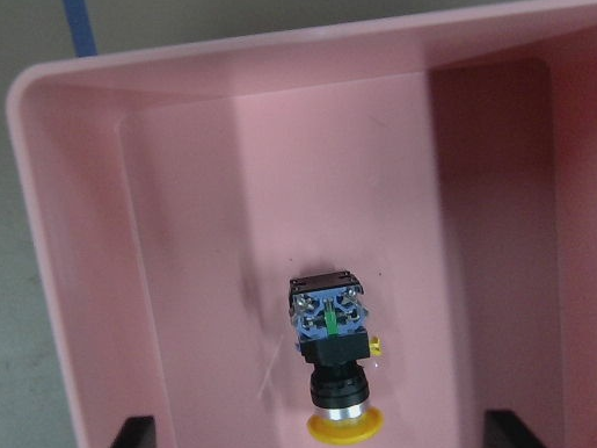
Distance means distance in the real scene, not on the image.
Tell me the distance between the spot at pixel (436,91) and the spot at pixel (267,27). 89 millimeters
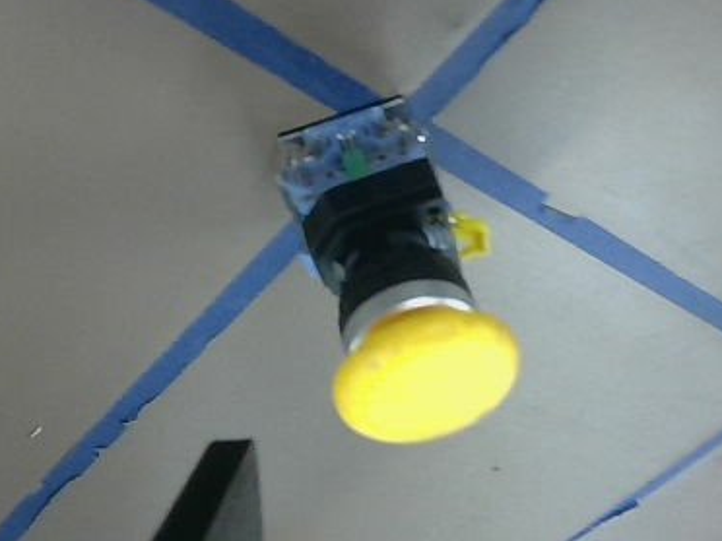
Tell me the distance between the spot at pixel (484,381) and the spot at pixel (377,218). 42 millimeters
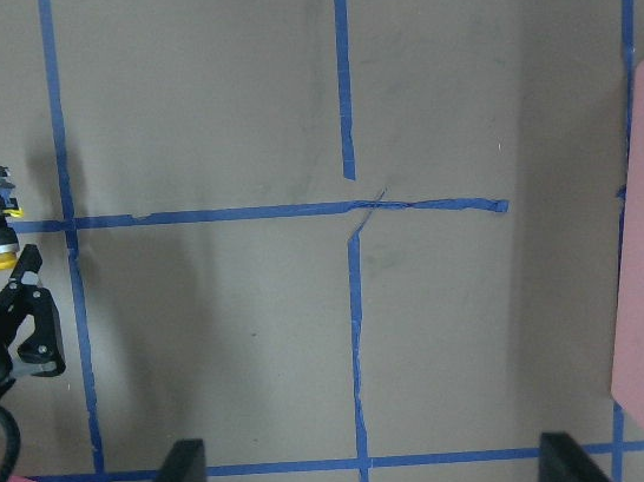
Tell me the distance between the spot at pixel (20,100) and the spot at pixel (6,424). 265 millimeters
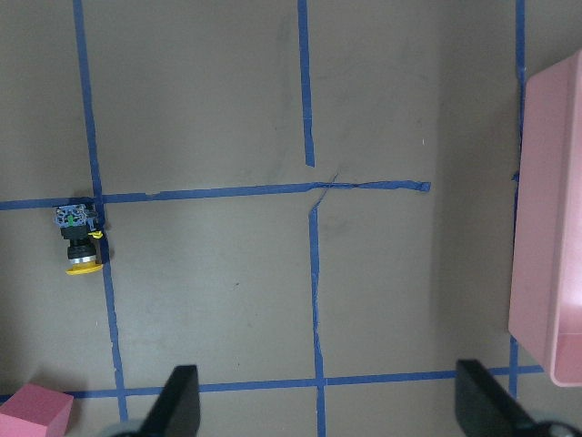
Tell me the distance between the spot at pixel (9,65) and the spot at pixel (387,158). 429 millimeters
